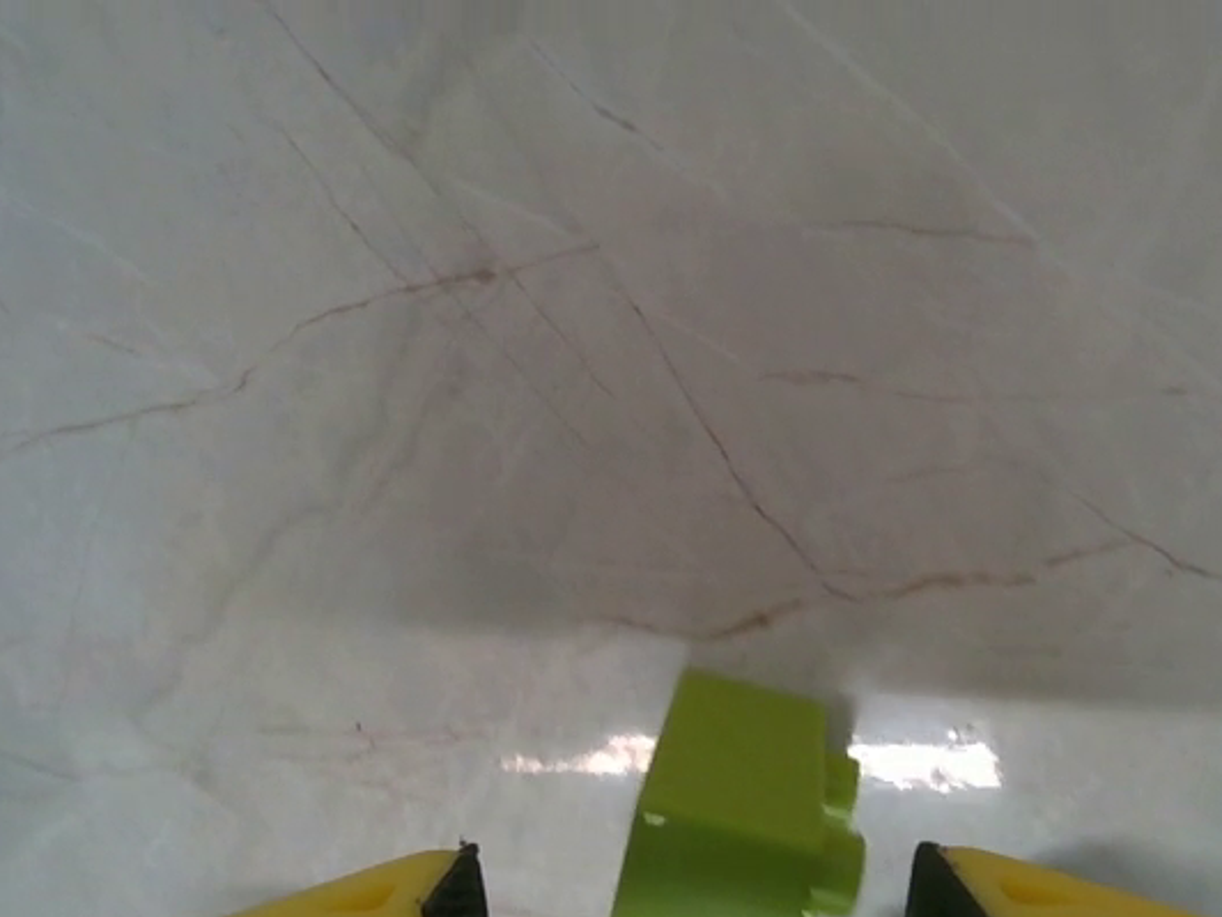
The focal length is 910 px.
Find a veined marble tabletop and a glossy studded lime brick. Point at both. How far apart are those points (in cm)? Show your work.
Veined marble tabletop: at (648, 345), depth ~ 10.6 cm
Glossy studded lime brick: at (726, 874), depth ~ 9.0 cm
Difference in the image plane ~ 5.7 cm
Depth difference = 10.6 - 9.0 = 1.6 cm
Distance = sqrt(difference in the image plane**2 + depth difference**2) = sqrt(5.7**2 + 1.6**2) = 5.9 cm
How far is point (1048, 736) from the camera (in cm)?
11.4
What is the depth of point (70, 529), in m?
0.127
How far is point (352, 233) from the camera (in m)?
0.108
